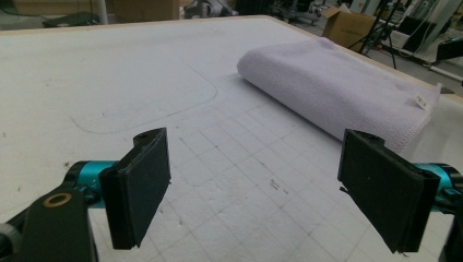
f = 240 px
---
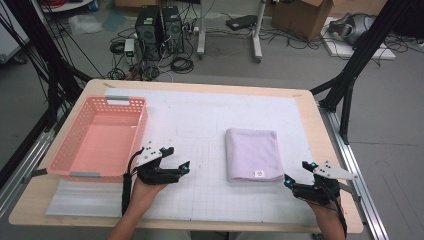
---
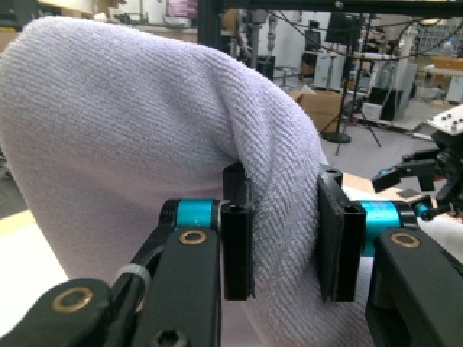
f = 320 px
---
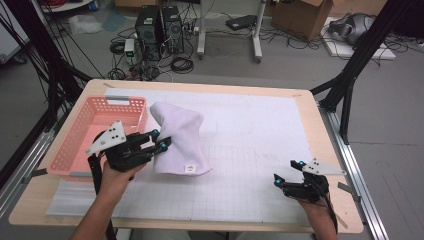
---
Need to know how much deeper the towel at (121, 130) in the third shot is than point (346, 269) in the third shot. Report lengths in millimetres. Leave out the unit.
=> 34
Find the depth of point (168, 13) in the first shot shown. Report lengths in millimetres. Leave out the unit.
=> 2093
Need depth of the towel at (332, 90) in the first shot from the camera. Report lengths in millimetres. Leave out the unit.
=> 232
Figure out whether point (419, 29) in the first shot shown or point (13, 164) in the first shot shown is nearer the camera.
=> point (13, 164) in the first shot shown
